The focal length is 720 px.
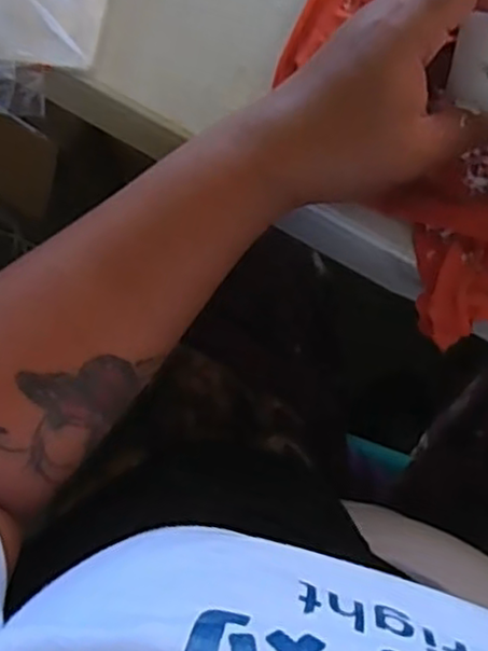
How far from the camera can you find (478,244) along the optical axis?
1.071ft

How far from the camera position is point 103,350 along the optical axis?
0.30 m

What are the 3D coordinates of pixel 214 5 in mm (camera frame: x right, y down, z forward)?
(-15, -163, 362)

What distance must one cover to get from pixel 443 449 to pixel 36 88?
36.2 centimetres

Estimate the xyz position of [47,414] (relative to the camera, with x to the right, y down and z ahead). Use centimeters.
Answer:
(-8.0, 3.6, 29.3)

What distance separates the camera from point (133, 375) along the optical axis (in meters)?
0.31

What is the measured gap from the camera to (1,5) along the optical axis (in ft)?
1.14

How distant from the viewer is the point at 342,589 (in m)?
0.23

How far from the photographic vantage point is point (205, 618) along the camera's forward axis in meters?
0.20

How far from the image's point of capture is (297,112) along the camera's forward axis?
28.7cm

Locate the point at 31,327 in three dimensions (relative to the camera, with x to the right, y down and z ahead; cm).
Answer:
(-8.6, 0.0, 28.9)

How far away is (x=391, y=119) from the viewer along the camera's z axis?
289mm

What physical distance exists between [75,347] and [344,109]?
0.14 m

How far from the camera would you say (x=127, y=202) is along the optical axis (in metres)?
0.30
